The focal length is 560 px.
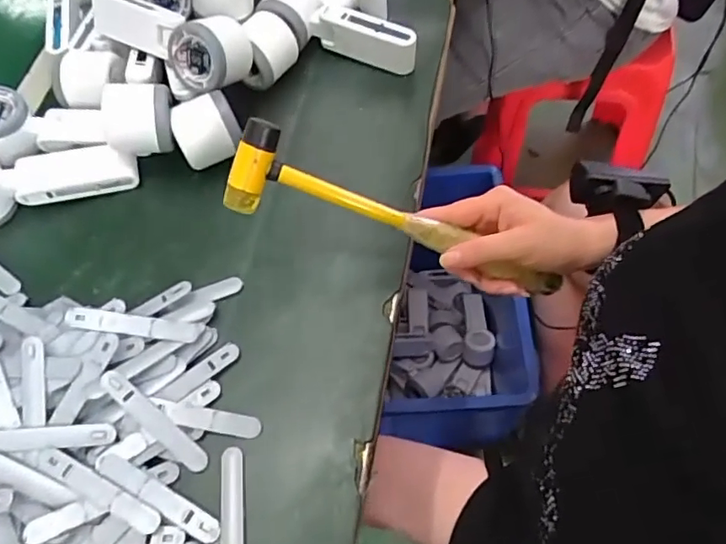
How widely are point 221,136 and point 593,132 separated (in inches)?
43.71

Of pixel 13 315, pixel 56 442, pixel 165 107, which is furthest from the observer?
pixel 165 107

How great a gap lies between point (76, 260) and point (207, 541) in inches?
10.57

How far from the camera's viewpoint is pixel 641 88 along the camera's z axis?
943 mm

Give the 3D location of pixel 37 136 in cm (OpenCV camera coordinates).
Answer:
(-30.5, -12.6, 52.3)

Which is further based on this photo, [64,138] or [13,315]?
[64,138]

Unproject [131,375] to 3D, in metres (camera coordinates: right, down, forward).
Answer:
(-0.168, 0.075, 0.406)

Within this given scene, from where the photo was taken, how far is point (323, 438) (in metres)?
0.401

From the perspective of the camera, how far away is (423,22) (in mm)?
586

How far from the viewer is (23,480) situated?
14.66 inches

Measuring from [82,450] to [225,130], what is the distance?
0.281 m

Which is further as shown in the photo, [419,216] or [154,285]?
[154,285]

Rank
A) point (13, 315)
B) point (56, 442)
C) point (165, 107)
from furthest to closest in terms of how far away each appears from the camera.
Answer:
point (165, 107), point (13, 315), point (56, 442)

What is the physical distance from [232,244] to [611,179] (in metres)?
0.312

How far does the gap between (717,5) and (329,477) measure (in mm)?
948

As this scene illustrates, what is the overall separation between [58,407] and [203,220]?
189 mm

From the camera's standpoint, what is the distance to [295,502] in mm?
375

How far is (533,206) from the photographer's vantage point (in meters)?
0.413

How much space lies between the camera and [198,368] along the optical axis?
42.1 centimetres

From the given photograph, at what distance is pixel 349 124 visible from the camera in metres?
0.549

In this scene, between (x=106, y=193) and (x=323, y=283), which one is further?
(x=106, y=193)

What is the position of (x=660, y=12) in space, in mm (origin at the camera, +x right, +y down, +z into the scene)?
(438, -382, 822)

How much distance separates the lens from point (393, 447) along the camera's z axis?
0.653 metres
